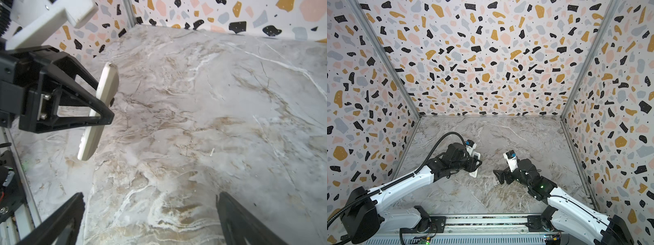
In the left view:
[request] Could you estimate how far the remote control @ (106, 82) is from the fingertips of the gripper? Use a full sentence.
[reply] The remote control @ (106, 82) lies roughly 4.7 inches from the fingertips.
